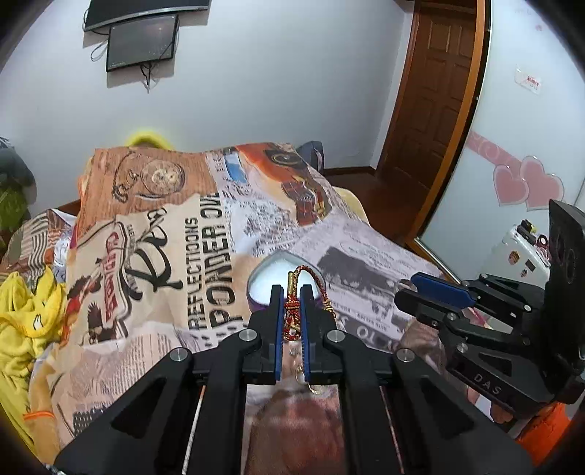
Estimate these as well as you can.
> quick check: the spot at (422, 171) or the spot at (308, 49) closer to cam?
The spot at (308, 49)
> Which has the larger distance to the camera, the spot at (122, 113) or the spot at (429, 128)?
The spot at (429, 128)
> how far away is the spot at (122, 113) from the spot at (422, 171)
2257 millimetres
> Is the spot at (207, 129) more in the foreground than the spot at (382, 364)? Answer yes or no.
No
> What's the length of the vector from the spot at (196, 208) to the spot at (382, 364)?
396 millimetres
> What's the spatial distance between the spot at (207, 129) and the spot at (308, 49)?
883 millimetres
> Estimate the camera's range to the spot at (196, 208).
386 millimetres
